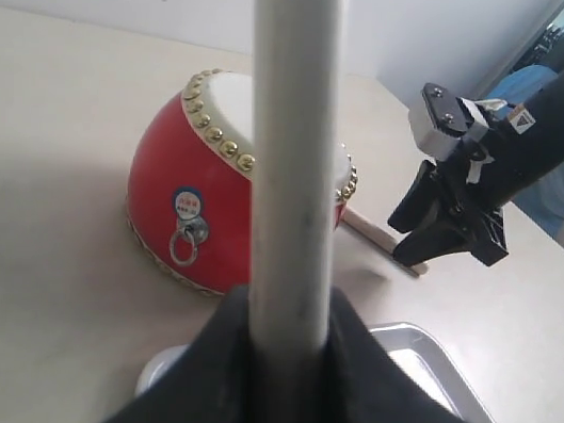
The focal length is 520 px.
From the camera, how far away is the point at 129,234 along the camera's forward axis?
33.9cm

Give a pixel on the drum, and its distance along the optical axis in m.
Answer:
(202, 208), 0.286 m

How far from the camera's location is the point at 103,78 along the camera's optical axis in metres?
0.463

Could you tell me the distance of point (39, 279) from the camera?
279mm

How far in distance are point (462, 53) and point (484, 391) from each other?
35.55 inches

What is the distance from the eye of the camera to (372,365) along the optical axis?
0.085 meters

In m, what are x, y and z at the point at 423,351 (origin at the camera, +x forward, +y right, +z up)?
(0.415, 0.110, -0.108)

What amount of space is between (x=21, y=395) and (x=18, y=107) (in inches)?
8.66

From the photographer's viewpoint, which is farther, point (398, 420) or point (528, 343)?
point (528, 343)

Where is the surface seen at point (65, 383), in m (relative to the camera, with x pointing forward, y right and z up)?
(0.248, -0.099, -0.078)

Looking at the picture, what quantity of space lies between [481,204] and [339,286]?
12.7cm

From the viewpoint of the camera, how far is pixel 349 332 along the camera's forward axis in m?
0.095

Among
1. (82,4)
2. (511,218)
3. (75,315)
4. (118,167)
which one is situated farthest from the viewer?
(511,218)

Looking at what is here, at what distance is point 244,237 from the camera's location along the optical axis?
29.3 cm

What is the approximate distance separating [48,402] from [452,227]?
0.971ft

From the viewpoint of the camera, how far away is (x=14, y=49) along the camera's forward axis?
0.422 metres

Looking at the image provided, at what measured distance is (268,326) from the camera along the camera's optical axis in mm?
85

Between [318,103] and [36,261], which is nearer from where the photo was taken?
[318,103]
